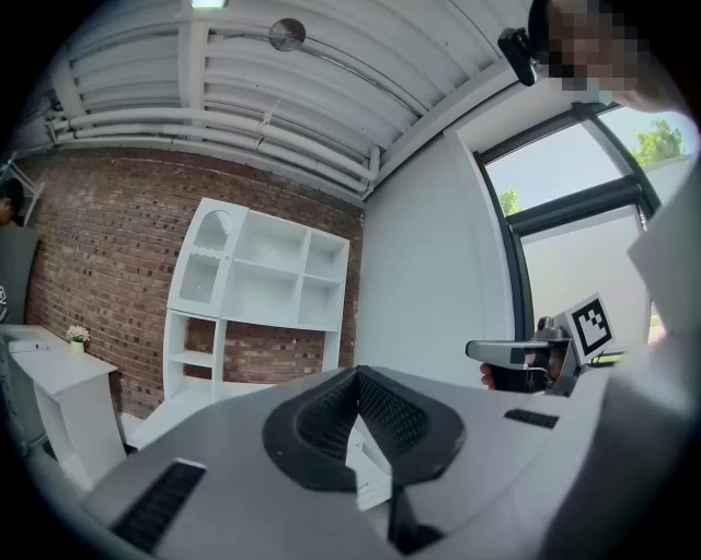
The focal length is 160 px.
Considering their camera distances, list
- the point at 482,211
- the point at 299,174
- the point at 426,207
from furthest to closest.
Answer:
1. the point at 299,174
2. the point at 426,207
3. the point at 482,211

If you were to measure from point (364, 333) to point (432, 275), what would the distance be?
2.420 feet

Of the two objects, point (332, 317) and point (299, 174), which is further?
point (299, 174)

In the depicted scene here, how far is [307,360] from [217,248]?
0.988 m

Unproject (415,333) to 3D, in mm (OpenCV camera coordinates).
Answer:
(368, 310, 907)

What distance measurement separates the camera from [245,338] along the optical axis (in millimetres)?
993

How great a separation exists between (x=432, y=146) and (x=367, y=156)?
2.158ft

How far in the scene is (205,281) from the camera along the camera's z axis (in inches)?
27.52

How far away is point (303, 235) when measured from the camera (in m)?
1.109

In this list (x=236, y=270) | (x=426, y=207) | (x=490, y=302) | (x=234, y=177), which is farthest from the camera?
(x=234, y=177)

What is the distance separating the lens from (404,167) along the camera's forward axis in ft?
4.177

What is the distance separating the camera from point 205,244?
71.5cm

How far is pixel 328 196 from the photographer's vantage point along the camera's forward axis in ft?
5.054

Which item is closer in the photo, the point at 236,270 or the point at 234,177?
the point at 236,270

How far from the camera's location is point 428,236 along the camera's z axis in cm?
95.8

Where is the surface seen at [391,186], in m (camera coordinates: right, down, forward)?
(0.362, -0.879, 1.401)

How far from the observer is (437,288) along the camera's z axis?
33.41 inches

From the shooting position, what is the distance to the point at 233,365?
2.982ft

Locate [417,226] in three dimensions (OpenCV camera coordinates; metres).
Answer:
(0.443, -0.364, 1.054)

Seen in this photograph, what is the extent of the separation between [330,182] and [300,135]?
1.800 feet

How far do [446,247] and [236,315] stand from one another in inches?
52.71

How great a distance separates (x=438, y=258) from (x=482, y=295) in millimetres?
327

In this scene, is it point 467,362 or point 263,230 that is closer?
point 467,362
